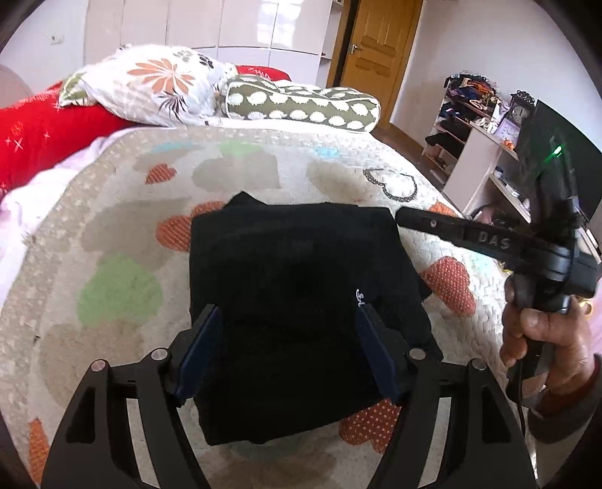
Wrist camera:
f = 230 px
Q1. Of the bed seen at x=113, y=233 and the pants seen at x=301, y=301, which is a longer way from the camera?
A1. the bed

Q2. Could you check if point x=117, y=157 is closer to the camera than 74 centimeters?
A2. yes

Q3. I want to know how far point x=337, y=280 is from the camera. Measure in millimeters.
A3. approx. 170 millimeters

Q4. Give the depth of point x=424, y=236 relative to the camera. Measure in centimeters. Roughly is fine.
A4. approx. 27 centimeters

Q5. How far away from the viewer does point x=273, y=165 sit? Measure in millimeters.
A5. approx. 342 millimeters

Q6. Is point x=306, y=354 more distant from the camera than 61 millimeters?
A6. yes

